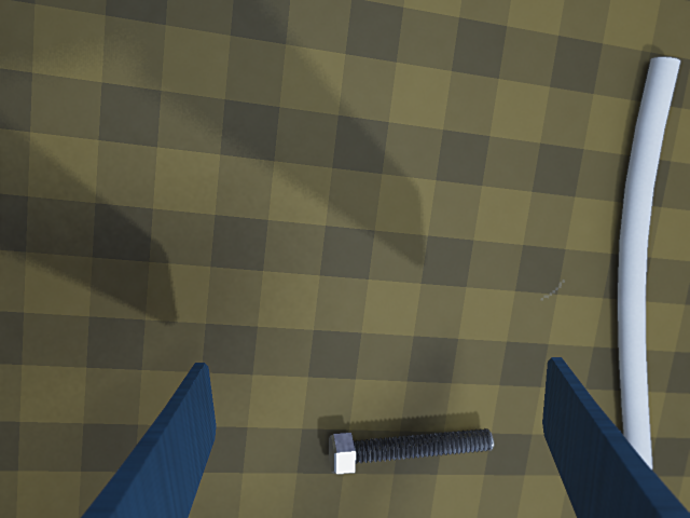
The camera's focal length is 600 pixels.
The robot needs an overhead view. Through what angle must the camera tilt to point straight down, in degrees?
about 15 deg
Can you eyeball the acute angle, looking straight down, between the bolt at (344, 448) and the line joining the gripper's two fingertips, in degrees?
about 2 deg
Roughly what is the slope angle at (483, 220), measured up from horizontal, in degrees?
about 0 deg
